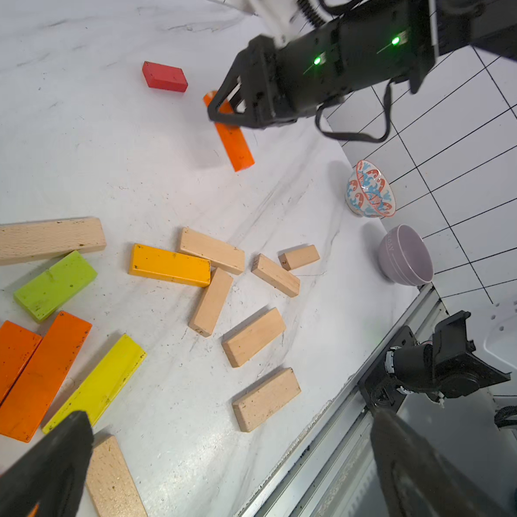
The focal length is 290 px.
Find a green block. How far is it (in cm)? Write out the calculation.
Location: (72, 274)
Endpoints: (45, 272), (67, 300)
Size in the image = sqrt((67 - 45)**2 + (300 - 272)**2) = 36 px
Physical size ~ 3.0 cm
Depth = focal length * physical size / size in the image = 290 * 3.0 / 36 = 24.2 cm
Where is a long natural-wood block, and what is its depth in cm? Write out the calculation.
Location: (260, 404)
Endpoints: (258, 386), (275, 413)
Size in the image = sqrt((275 - 258)**2 + (413 - 386)**2) = 32 px
Physical size ~ 3.4 cm
Depth = focal length * physical size / size in the image = 290 * 3.4 / 32 = 30.8 cm
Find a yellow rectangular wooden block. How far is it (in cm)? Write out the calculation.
Location: (162, 265)
Endpoints: (132, 258), (210, 274)
Size in the image = sqrt((210 - 132)**2 + (274 - 258)**2) = 80 px
Physical size ~ 9.0 cm
Depth = focal length * physical size / size in the image = 290 * 9.0 / 80 = 32.6 cm
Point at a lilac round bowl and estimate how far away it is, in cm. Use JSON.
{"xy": [404, 259], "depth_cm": 52.6}
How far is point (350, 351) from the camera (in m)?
0.454
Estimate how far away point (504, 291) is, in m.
0.593
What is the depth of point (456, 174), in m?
0.594
